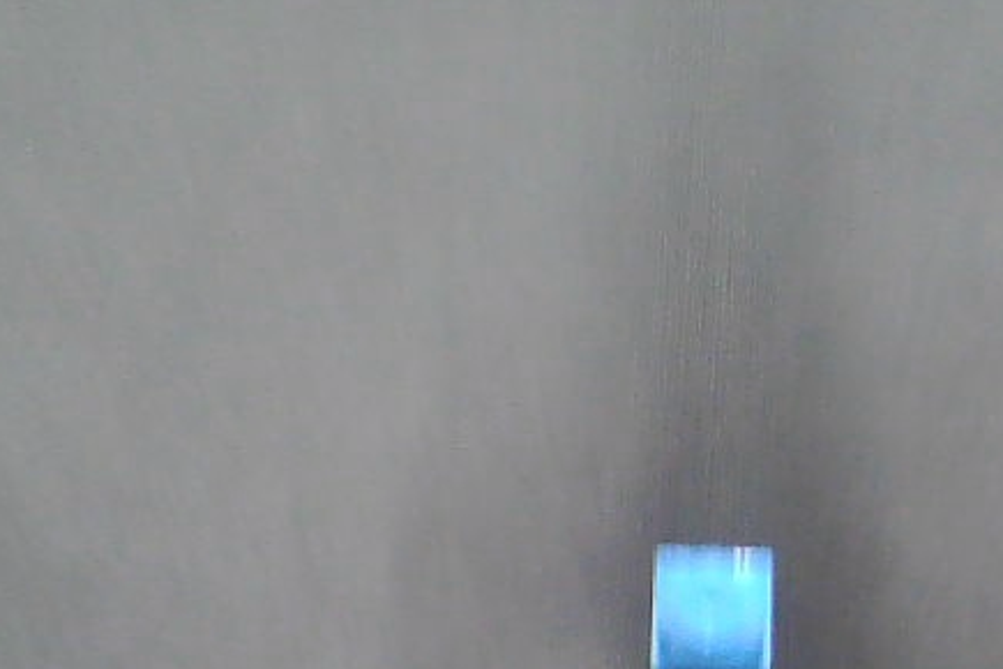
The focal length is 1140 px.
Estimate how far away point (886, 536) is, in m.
0.335
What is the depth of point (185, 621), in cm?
33.6
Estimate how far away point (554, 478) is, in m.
0.343
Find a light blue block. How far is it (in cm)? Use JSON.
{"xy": [711, 589], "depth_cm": 11.6}
